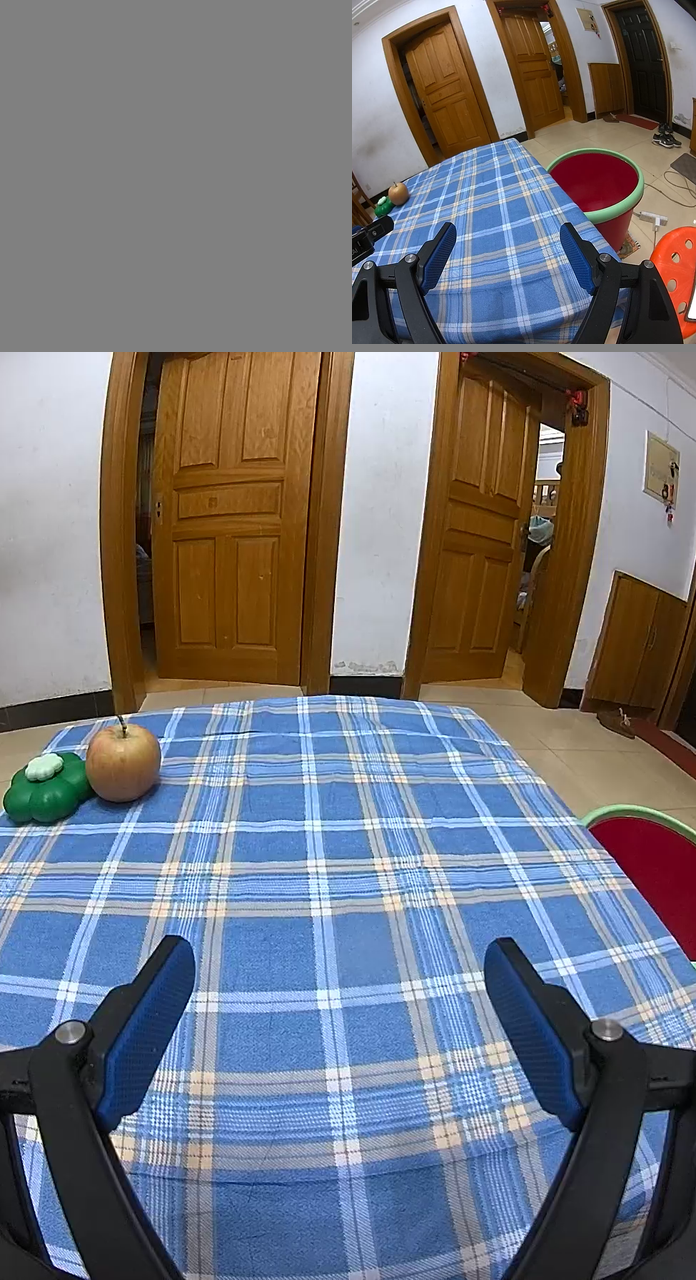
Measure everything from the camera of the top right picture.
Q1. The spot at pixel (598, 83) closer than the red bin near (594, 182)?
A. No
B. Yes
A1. A. No

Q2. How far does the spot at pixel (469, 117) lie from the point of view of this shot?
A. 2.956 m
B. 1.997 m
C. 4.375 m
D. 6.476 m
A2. B. 1.997 m

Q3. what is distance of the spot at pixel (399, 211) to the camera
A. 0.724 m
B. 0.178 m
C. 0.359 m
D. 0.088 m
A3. C. 0.359 m

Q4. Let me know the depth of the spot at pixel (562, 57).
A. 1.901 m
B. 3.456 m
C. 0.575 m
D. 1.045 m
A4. A. 1.901 m

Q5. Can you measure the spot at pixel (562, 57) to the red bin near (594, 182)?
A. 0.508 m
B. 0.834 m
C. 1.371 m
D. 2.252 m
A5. D. 2.252 m

